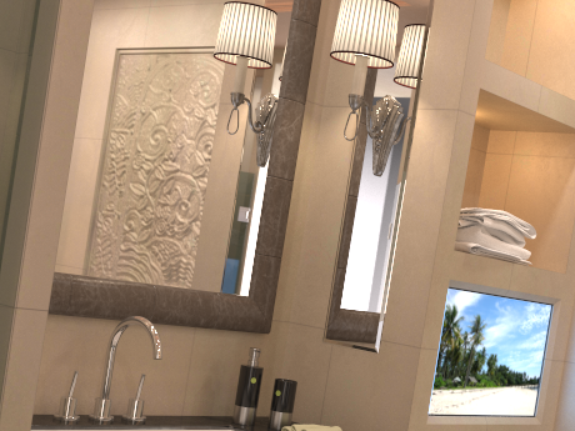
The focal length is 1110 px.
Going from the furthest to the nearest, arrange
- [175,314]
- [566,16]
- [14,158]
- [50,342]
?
[566,16], [175,314], [50,342], [14,158]

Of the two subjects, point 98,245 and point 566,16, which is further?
point 566,16

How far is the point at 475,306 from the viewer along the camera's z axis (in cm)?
311

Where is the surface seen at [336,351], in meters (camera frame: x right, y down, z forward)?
(0.14, 0.38, 3.12)

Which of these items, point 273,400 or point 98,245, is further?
point 273,400

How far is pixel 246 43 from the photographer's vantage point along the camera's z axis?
9.98 feet

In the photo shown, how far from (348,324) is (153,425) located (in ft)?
2.11

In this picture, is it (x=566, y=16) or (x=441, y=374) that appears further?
(x=566, y=16)

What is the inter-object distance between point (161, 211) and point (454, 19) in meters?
0.93

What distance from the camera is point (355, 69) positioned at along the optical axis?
3008 millimetres

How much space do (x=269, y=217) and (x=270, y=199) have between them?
0.17 feet

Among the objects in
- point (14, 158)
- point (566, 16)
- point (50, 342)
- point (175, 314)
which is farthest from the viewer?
point (566, 16)

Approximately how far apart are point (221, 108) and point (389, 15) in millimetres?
504

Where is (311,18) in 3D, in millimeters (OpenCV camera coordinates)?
(72, -550, 3179)

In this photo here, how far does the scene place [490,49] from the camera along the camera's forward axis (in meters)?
3.66

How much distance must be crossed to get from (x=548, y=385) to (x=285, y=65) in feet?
4.18

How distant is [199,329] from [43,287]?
127cm

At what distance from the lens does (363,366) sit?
3042 mm

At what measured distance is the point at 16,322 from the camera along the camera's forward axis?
1.74 metres

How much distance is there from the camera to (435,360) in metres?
2.97

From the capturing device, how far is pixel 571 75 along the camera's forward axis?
3506 mm

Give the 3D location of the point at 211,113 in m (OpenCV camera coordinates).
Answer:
(-0.19, -0.27, 2.97)

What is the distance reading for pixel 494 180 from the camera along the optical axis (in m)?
3.65
